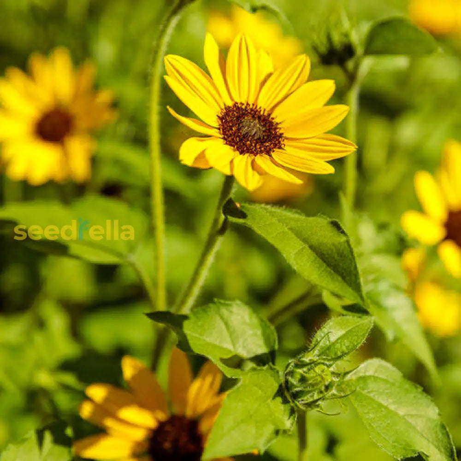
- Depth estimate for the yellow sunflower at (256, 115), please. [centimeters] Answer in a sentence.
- The camera is separated from the yellow sunflower at (256, 115) by 30.1cm.
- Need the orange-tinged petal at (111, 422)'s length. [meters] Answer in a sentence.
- From one end to the other, the orange-tinged petal at (111, 422) is roughly 0.025m.
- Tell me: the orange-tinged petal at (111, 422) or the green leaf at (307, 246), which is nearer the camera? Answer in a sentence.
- Of the orange-tinged petal at (111, 422) and the green leaf at (307, 246), the shallower in depth is the green leaf.
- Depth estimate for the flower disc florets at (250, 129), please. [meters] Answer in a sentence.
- From the lens, the flower disc florets at (250, 129) is about 0.290m away.
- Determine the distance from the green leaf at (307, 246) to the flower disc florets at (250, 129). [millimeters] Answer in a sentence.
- The flower disc florets at (250, 129) lies at a distance from the green leaf at (307, 246) of about 48mm.
